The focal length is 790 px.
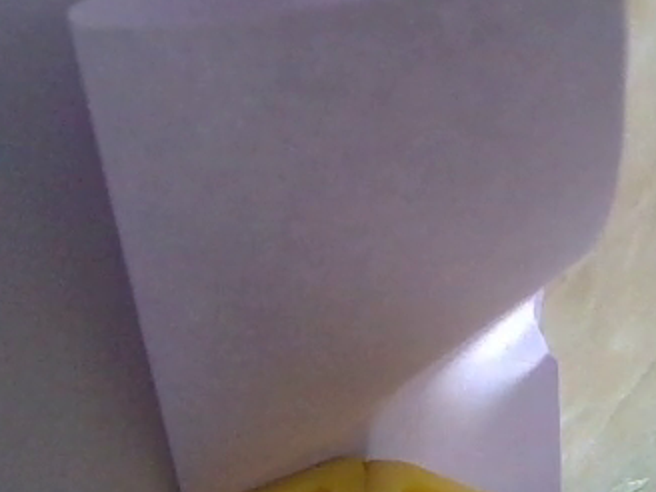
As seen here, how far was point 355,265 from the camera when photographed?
0.261 feet

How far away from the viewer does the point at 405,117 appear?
0.251ft

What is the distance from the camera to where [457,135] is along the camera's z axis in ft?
0.270

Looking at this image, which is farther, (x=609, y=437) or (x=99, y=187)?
(x=609, y=437)

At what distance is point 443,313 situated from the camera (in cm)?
9.2

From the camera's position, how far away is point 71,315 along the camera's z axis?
0.207ft

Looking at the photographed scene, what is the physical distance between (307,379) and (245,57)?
0.034 metres

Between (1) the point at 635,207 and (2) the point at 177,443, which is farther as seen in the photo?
(1) the point at 635,207

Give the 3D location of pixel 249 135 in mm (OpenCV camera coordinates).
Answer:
(-7, -9, 66)

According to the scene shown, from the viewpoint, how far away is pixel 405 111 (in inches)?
3.00

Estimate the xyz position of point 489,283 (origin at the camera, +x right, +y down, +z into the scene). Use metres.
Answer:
(0.020, 0.004, 0.096)

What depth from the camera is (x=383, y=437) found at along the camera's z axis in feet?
0.307

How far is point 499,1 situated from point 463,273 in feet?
0.101

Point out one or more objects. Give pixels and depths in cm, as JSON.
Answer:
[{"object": "sheet", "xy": [351, 207], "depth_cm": 7.6}]

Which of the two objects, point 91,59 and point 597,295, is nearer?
point 91,59

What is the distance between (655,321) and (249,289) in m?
0.093

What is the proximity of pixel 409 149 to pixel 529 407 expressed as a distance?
0.179 ft

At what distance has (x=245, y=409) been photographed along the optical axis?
0.255 ft
